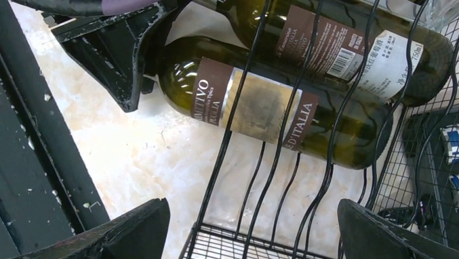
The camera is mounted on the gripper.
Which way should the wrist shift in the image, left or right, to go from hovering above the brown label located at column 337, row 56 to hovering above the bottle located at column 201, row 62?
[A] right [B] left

[B] left

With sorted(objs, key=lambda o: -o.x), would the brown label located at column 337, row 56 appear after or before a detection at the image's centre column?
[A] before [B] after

[A] before

